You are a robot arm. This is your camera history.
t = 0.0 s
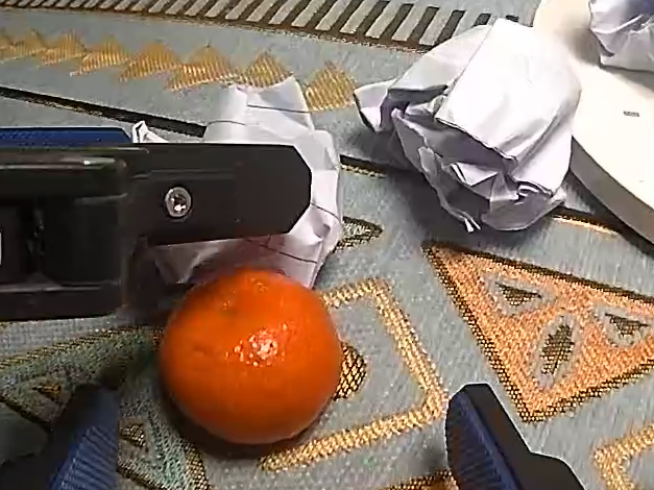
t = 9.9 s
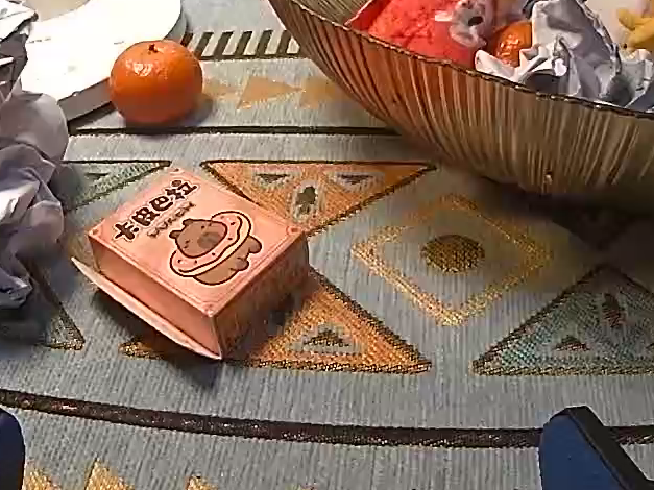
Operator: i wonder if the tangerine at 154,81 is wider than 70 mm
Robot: no
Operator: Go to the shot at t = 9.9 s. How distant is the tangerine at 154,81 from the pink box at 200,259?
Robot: about 98 mm
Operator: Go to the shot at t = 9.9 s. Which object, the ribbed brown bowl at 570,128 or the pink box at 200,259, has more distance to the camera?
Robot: the pink box
